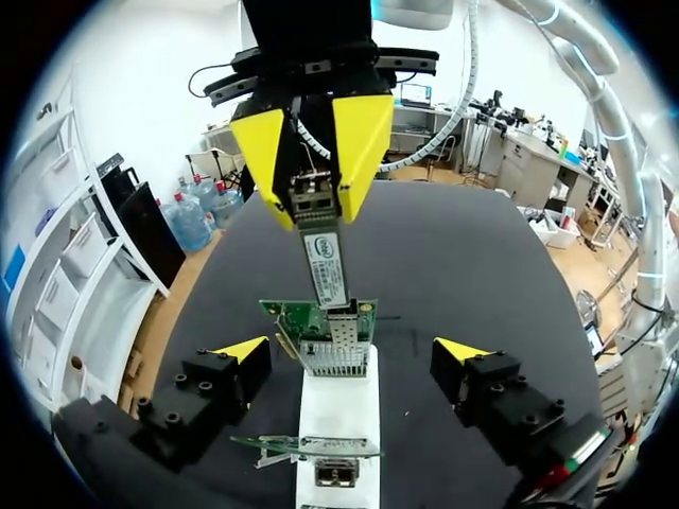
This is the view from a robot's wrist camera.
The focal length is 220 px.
depth reading for the silver optical module at (324, 249) (m): 0.09
depth reading for point (271, 107) (m): 0.08
depth reading for point (404, 142) (m): 2.31
